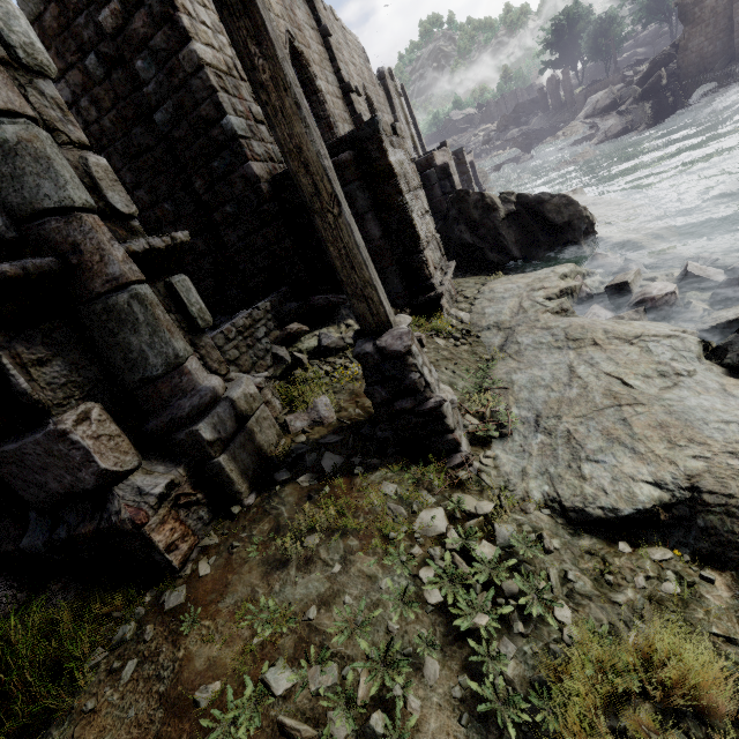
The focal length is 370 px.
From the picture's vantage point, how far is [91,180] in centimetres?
339

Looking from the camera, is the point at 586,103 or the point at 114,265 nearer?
the point at 114,265

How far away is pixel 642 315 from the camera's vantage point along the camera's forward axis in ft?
19.3

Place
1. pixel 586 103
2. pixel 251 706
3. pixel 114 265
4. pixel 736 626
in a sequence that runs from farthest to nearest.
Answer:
pixel 586 103 > pixel 114 265 > pixel 736 626 > pixel 251 706

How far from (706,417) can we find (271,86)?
430 cm

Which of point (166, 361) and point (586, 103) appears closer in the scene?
point (166, 361)

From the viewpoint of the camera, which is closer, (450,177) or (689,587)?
(689,587)

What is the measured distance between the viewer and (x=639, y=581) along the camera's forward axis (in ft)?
7.97

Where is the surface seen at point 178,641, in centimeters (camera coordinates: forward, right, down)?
(237, -122, 174)

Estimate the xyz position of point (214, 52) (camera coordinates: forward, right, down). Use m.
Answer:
(6.17, -2.59, -5.29)

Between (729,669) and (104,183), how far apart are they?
572 cm

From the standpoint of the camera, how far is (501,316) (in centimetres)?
696

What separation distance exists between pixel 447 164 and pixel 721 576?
1430cm

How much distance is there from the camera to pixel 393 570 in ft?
8.50

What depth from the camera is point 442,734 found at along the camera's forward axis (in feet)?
6.06

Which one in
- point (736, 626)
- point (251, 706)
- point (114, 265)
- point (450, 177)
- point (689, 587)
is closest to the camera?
point (251, 706)

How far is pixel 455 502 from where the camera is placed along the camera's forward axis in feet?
9.94

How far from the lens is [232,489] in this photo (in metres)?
3.24

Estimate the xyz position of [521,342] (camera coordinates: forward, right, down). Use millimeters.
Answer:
(5715, 2348, -420)

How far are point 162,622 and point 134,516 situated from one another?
734mm

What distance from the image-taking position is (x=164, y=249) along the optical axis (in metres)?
3.67

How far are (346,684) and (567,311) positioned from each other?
249 inches

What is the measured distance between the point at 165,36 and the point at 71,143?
409cm
